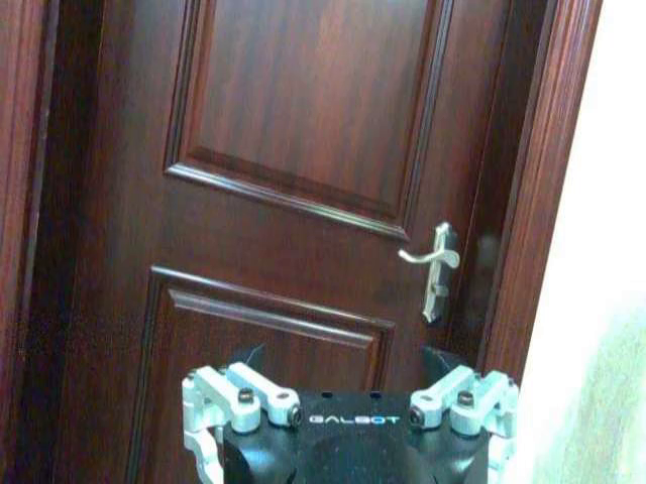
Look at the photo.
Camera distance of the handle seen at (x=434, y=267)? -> 61.0 centimeters
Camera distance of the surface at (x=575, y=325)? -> 57.1 centimeters
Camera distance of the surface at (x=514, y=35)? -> 58.0 centimeters
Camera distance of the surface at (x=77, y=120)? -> 48.5 centimeters
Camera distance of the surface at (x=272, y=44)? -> 55.7 centimeters
